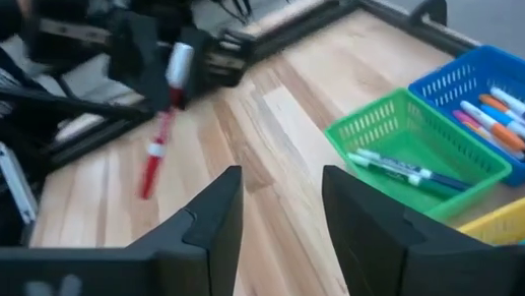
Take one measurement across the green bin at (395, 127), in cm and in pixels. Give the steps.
Actual span: about 15.3 cm
Edges: (352, 113), (475, 200)
Span in pixels = sqrt((475 - 352)^2 + (200 - 113)^2) = 151 px
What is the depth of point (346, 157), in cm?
37.0
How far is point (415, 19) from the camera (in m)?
0.540
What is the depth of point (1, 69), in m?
0.672
